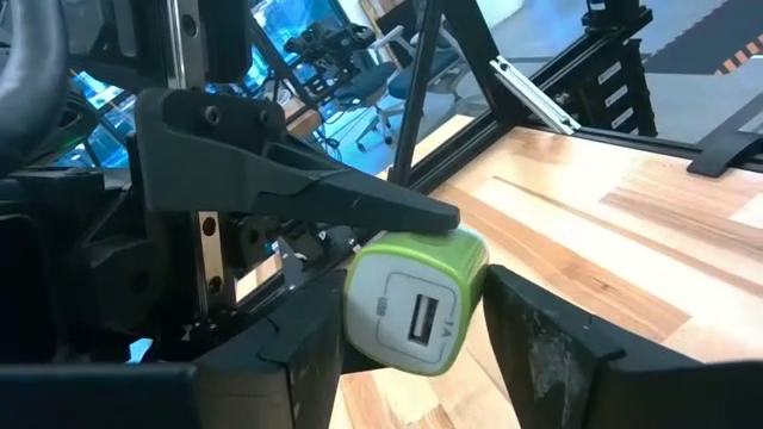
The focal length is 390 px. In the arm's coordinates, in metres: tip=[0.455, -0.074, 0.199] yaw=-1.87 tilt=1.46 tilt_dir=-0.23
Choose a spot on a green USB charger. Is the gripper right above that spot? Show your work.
Green USB charger: at (416, 302)
Where the gripper would land: (419, 285)
Offset right in the picture ≈ 0.004 m
Offset up in the picture ≈ -0.021 m
Picture right, in the arm's axes = (cos(yaw), sin(yaw)) = (cos(-1.87), sin(-1.87)) = (-0.295, -0.956)
Picture up, in the arm's axes = (-sin(yaw), cos(yaw)) = (0.956, -0.295)
Move = offset right × picture right + offset up × picture up = 0.004 × (-0.295, -0.956) + (-0.021) × (0.956, -0.295) = (-0.021, 0.002) m
New position = tip + move = (0.455, -0.074) + (-0.021, 0.002) = (0.434, -0.072) m
Length of the move = √((-0.021)² + 0.002²) = 0.021 m
Lined up (within 0.02 m)? 0.021 ≥ 0.02, so no
